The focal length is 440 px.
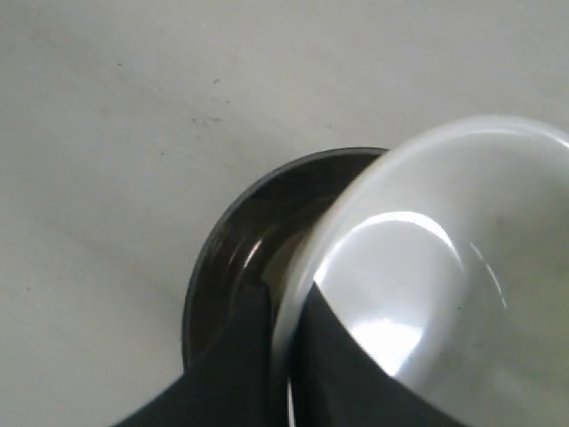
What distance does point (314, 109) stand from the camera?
0.912ft

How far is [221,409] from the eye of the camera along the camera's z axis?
63 mm

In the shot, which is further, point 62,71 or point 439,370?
point 62,71

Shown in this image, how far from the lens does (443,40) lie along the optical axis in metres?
0.29

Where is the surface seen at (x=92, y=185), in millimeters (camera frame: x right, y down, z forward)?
(-115, -6, 266)

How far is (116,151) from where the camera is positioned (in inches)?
10.74

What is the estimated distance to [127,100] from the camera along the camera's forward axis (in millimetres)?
283

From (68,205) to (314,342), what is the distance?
0.23 m

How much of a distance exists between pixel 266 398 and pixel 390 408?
0.062 ft

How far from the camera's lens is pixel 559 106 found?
27.3 centimetres

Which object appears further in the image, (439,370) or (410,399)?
(439,370)

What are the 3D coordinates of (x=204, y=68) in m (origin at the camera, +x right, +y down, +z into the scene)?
(-0.052, -0.084, 0.289)

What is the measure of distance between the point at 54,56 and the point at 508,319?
303 mm

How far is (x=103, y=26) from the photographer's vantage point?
301 mm

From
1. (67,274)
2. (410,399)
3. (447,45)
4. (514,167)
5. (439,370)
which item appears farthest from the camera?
(447,45)

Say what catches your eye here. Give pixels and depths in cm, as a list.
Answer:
- white bowl (444, 267): 15.6 cm

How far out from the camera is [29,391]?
0.764 feet

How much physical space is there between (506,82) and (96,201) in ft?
0.86
